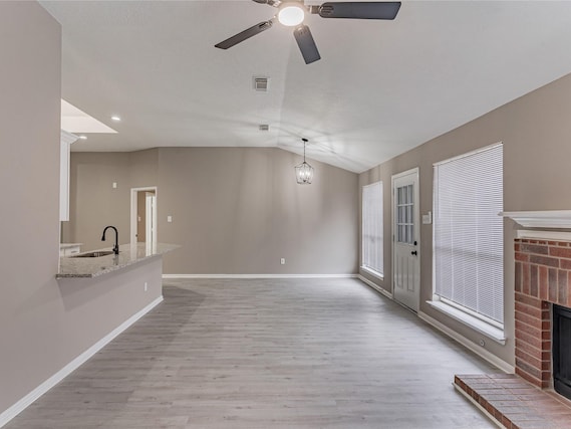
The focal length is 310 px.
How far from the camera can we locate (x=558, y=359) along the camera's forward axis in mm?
2395

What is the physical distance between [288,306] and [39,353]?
314 cm

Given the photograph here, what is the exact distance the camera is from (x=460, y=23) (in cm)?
217

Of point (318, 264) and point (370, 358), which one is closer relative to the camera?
point (370, 358)

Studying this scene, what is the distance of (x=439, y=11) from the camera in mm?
2120

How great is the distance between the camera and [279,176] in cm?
700

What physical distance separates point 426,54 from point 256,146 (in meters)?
4.66

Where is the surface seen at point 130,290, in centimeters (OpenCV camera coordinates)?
(-199, 98, 394)

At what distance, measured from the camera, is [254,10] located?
237 centimetres

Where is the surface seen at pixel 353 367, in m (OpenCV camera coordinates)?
(0.61, 1.38, 2.87)

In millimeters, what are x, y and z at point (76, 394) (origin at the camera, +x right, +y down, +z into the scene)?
(-1602, 1376, 2326)

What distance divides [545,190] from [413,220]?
2.19m

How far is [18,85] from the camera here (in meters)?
2.13

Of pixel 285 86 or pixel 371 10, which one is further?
pixel 285 86

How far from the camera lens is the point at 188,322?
157 inches

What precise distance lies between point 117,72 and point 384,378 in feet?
13.1

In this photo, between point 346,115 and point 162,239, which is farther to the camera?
point 162,239

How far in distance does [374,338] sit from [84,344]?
3.00m

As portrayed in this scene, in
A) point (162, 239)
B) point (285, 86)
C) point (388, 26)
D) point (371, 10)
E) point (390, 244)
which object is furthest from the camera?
point (162, 239)

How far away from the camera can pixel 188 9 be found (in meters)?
2.35

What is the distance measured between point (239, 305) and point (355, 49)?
12.2ft

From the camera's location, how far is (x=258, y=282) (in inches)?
252

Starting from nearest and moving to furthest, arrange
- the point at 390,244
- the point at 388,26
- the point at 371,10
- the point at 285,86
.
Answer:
the point at 371,10 < the point at 388,26 < the point at 285,86 < the point at 390,244
